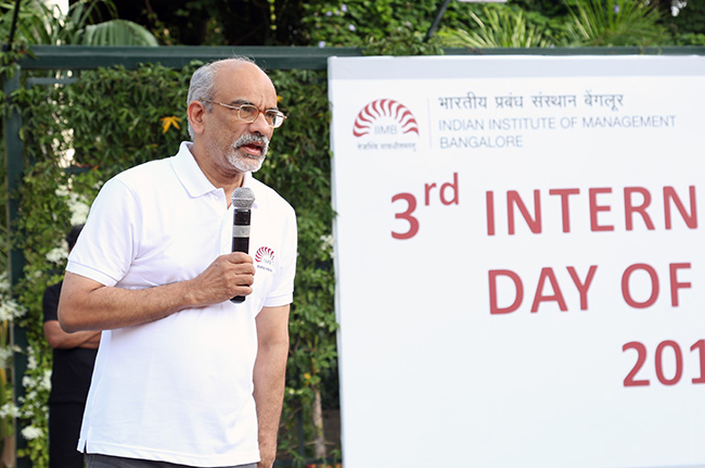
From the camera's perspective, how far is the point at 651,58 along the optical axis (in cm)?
460

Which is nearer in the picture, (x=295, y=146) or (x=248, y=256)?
(x=248, y=256)

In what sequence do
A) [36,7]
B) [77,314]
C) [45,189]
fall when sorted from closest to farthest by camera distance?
1. [77,314]
2. [45,189]
3. [36,7]

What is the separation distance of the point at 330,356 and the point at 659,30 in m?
4.98

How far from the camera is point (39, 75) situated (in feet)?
14.7

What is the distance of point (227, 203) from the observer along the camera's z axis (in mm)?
2242

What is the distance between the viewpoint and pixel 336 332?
171 inches

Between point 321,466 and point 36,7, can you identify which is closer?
point 321,466

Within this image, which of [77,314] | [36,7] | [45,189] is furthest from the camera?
[36,7]

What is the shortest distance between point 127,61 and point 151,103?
0.27 metres

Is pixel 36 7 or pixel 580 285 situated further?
pixel 36 7

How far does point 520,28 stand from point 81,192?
4357 mm

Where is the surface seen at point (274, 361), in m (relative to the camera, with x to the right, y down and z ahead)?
(-0.22, 0.37, 2.40)

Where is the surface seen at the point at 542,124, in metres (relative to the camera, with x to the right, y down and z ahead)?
(1.03, -0.59, 4.48)

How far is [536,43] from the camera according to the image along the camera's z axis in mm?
7543

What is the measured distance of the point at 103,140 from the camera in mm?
4324

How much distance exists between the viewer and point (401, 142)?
4.36 metres

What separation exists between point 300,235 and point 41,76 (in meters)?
1.64

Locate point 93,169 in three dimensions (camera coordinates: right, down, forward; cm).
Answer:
(-134, -33, 432)

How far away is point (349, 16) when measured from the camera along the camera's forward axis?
24.7 feet

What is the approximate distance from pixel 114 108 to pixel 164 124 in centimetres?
29

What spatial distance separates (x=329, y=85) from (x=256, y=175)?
613mm

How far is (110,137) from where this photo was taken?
4.40 metres
